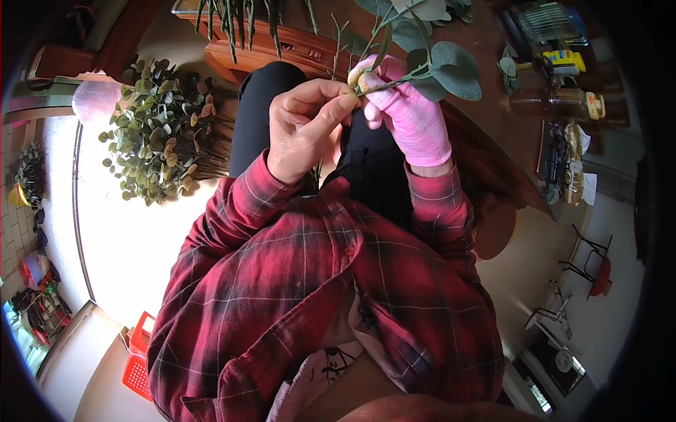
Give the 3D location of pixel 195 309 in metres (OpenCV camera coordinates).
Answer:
(-0.116, 0.091, 0.160)

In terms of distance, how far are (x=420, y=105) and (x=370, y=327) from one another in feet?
0.658

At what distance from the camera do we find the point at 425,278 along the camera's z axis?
188 millimetres

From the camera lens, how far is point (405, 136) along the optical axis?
7.42 inches

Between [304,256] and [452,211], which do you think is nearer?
[304,256]

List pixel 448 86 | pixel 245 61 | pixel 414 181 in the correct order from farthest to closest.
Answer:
1. pixel 245 61
2. pixel 414 181
3. pixel 448 86

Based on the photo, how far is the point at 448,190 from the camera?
0.230 m

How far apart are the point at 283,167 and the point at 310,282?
0.112 m

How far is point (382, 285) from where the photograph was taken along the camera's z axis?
0.187 m

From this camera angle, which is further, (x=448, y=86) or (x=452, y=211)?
(x=452, y=211)

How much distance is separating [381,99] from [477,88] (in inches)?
3.53

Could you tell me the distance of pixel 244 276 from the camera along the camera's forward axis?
0.584 feet

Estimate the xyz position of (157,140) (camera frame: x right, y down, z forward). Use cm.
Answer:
(-54.4, -23.3, 54.2)

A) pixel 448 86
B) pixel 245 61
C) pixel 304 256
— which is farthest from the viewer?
pixel 245 61

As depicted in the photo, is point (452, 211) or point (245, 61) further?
point (245, 61)

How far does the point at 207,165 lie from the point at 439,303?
838mm

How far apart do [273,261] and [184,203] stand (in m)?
0.800

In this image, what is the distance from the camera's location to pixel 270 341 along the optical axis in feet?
0.384

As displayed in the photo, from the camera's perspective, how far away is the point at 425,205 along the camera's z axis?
266 mm

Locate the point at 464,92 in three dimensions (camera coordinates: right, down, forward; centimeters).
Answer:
(9.7, -8.0, 10.5)

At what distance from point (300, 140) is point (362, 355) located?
0.191 metres

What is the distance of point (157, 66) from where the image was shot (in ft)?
1.634

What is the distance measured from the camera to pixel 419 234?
1.019 feet
